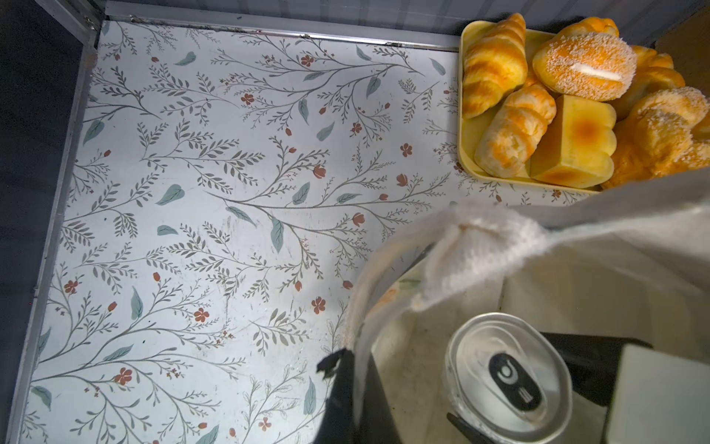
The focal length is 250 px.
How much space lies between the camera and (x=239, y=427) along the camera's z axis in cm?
26.0

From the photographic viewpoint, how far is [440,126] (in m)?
0.338

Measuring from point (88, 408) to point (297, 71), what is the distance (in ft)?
1.369

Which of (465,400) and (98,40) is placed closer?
(465,400)

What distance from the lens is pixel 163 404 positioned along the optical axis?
0.843ft

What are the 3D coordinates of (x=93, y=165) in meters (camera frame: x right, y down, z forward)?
(-0.304, -0.061, 0.288)

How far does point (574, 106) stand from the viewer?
11.84 inches

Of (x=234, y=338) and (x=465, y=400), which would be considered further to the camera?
(x=234, y=338)

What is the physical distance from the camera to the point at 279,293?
0.934 feet

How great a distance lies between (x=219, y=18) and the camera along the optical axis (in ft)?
1.148

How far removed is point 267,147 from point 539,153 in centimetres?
35.0

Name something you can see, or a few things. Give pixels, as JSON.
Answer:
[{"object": "carry handle", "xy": [480, 246]}]

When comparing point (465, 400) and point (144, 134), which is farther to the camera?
point (144, 134)

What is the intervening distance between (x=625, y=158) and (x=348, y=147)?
33.4 cm

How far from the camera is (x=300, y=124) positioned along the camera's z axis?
320 millimetres

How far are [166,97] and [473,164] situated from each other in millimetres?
395

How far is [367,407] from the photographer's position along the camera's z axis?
0.220 ft

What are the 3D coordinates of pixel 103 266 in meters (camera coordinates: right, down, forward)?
(-0.275, 0.046, 0.272)
